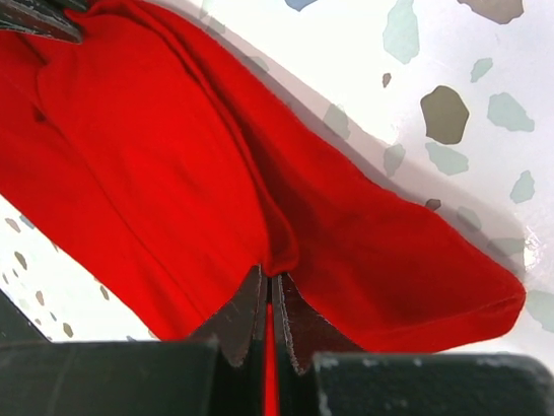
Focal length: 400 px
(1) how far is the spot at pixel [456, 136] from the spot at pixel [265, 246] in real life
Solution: Around 8.7 centimetres, point to point.
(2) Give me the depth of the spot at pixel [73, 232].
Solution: 27.8 centimetres.
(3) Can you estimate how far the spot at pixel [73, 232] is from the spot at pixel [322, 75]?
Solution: It's about 21.0 centimetres.
